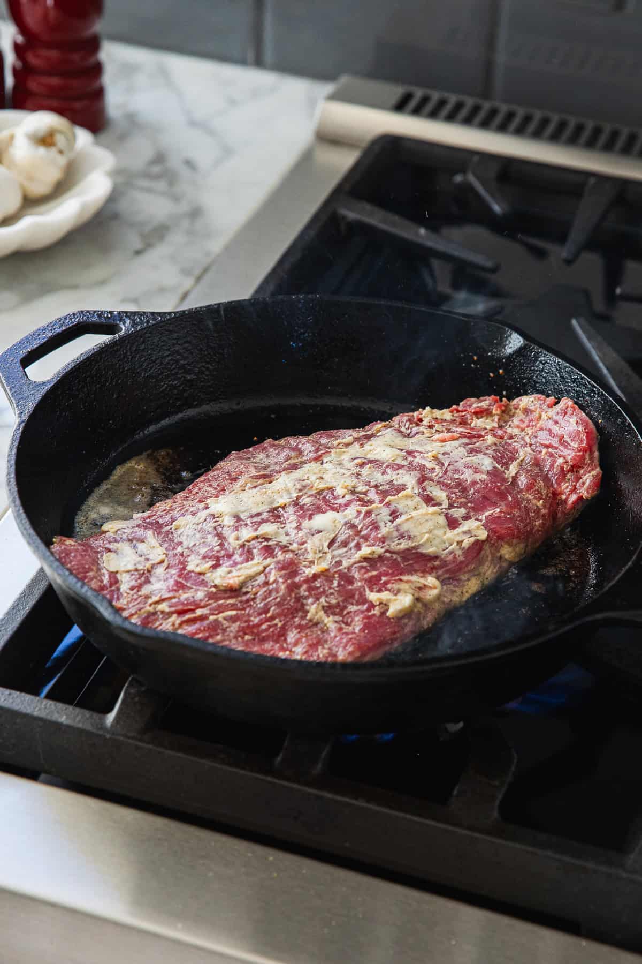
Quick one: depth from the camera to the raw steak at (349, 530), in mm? approx. 761 mm
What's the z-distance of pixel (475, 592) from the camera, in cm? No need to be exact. approx. 77 cm
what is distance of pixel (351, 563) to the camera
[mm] approx. 745 mm
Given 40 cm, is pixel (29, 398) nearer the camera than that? no
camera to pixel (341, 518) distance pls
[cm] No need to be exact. approx. 77 cm
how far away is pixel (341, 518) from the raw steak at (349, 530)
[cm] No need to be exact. approx. 1 cm
